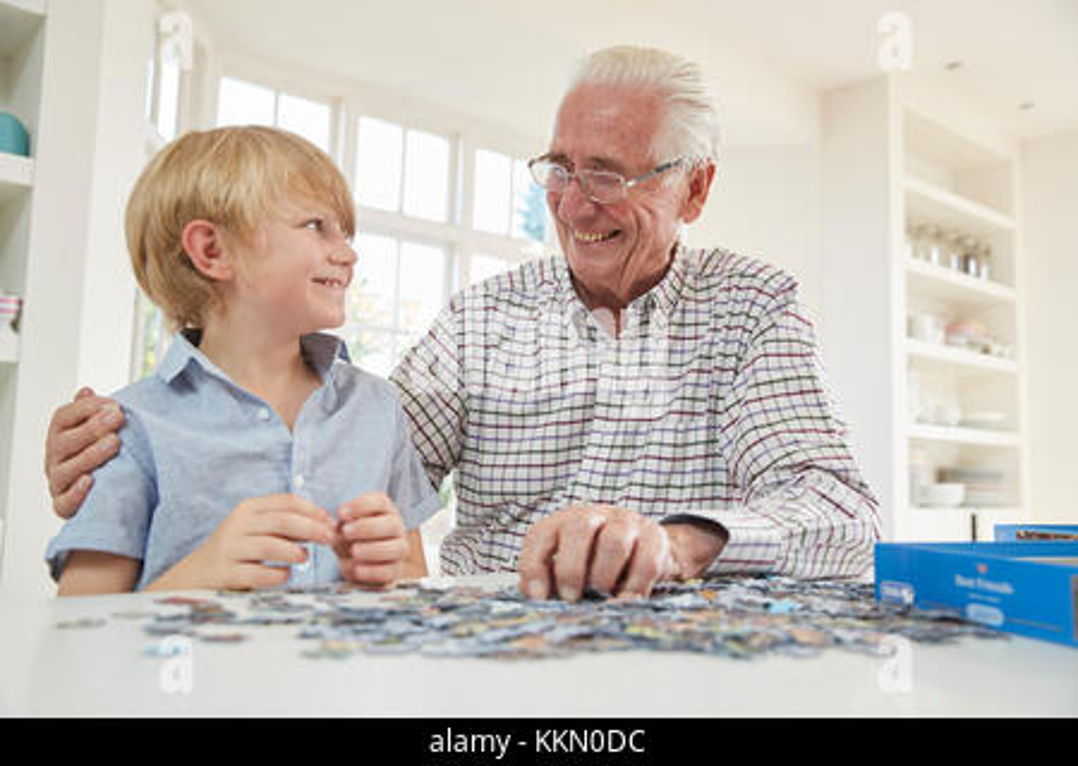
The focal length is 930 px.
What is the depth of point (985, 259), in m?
6.207
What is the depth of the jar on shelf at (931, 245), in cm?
588.7
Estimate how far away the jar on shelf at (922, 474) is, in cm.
531.6
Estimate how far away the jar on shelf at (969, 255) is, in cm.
612.9
